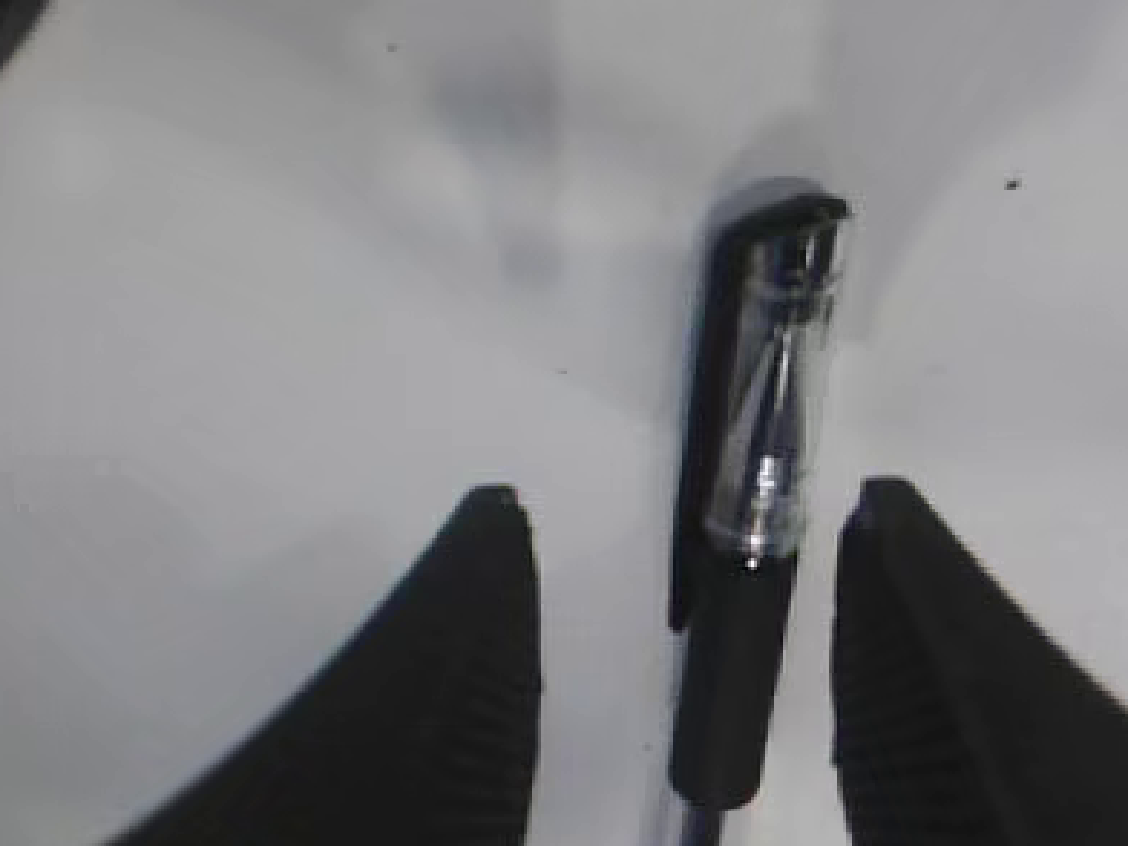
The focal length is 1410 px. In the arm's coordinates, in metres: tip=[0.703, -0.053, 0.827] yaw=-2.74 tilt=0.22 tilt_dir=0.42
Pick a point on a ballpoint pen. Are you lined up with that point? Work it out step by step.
Ballpoint pen: pixel (775, 266)
Going straight down, the gripper lands at: (718, 394)
Error right in the picture ≈ 0.005 m
Error up in the picture ≈ 0.014 m
Picture right, in the arm's axes = (cos(yaw), sin(yaw)) = (cos(-2.74), sin(-2.74)) = (-0.920, -0.391)
Picture up, in the arm's axes = (-sin(yaw), cos(yaw)) = (0.391, -0.920)
Move = error right * picture right + error up * picture up = 0.005 * (-0.920, -0.391) + 0.014 * (0.391, -0.920) = (0.001, -0.015) m
Target = tip + move = (0.703, -0.053) + (0.001, -0.015) = (0.704, -0.068) m
Length of the move = sqrt(0.001^2 + (-0.015)^2) = 0.015 m
Lined up (within 0.02 m)? 0.015 < 0.02, so yes
